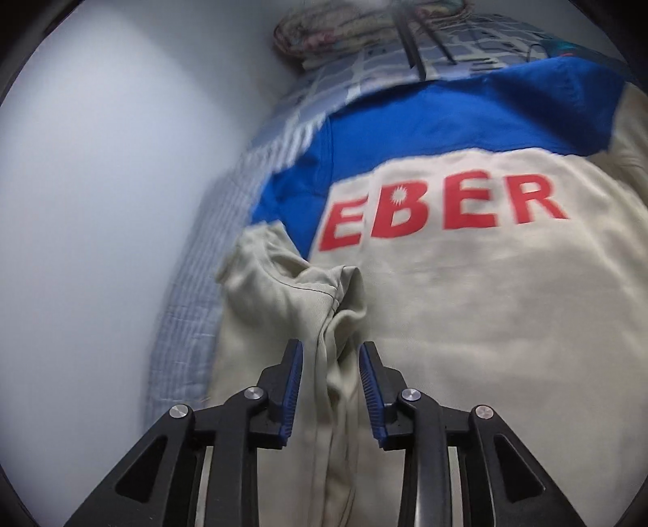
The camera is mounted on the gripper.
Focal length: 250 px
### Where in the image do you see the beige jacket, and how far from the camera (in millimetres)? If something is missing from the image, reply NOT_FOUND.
<465, 324>, 132 millimeters

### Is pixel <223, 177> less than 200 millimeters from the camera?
No.

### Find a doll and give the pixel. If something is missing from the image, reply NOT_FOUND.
NOT_FOUND

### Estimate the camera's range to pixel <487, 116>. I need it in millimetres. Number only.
173

